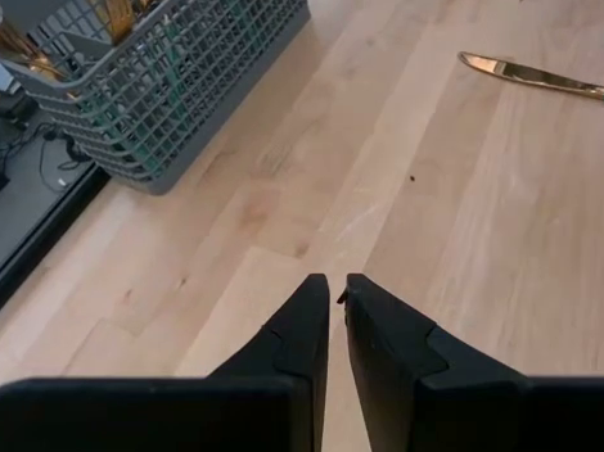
Taken left-right from the claw, the caddy seen at 177,80 is located 11.9 cm to the left.
Lining the jaws up with the knife seen at 575,85 requires a translation of 21.1 cm to the right and 4.8 cm up.
Along the gripper's pointing direction, the knife seen at 575,85 lies ahead of the fingertips by 24.8 cm.
To point straight at the caddy seen at 177,80, the robot's hand shifts in its camera picture up.
The caddy seen at 177,80 appears at a camera distance of 38.1 cm.
